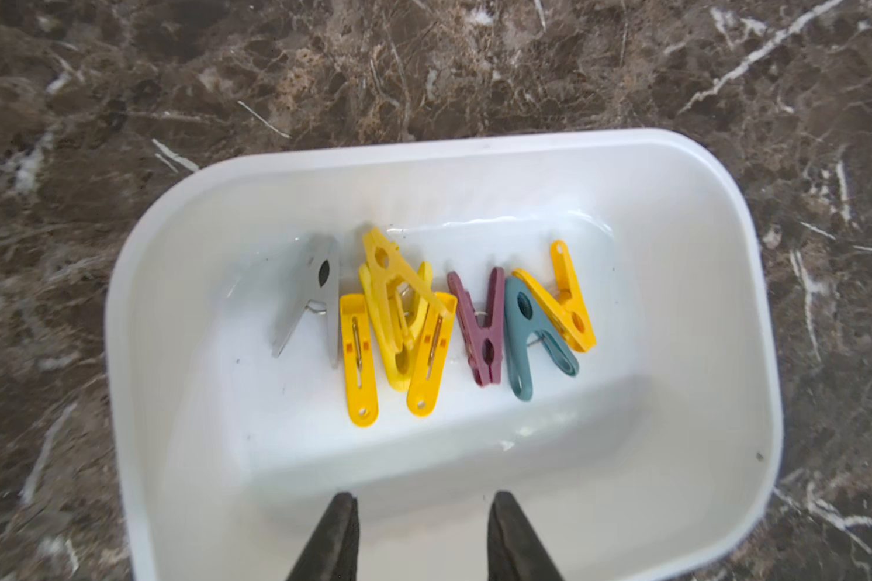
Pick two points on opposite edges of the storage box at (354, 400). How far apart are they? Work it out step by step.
True size ≈ 24.6 cm
Endpoints: (112, 419), (777, 369)
Size in the image = √((777 - 112)² + (419 - 369)²) = 667 px
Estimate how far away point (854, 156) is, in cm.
27.0
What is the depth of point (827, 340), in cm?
25.8
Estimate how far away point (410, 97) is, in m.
0.20
